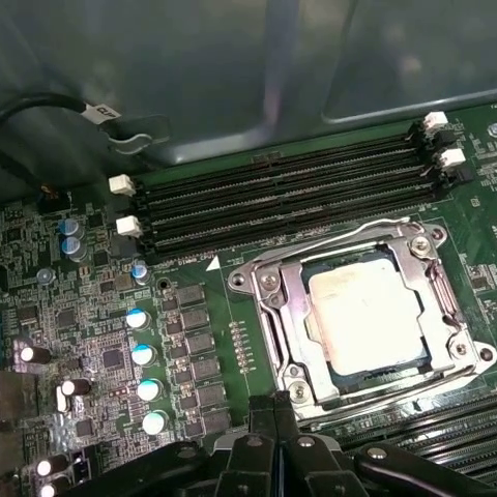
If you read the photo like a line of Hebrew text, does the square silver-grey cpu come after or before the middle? before
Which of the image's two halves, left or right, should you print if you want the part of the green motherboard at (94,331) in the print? left
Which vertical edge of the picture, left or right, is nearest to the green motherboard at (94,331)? left
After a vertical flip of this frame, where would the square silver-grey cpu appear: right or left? right
